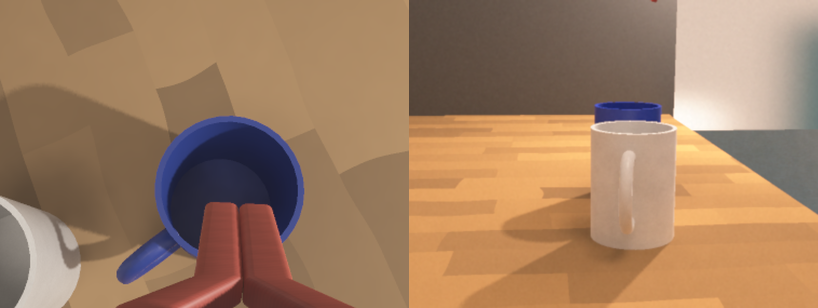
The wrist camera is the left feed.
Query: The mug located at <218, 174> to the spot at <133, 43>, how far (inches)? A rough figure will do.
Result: 4 in.
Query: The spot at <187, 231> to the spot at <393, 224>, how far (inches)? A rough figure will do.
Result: 5 in.
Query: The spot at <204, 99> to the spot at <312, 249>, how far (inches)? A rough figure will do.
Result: 5 in.
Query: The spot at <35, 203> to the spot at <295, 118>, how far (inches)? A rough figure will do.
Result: 7 in.
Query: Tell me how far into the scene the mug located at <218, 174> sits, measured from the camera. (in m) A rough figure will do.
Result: 0.35 m.
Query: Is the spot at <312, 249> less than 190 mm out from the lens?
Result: No.
